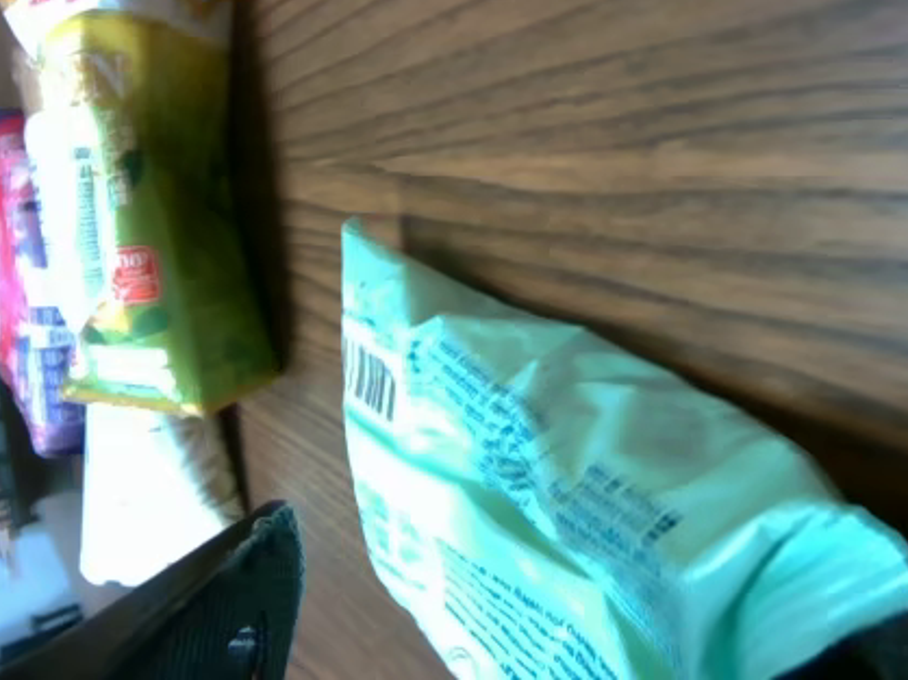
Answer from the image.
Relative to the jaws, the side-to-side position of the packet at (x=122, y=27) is 11.1cm left.
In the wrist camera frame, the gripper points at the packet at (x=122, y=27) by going up.
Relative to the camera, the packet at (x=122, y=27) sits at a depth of 18.3cm.
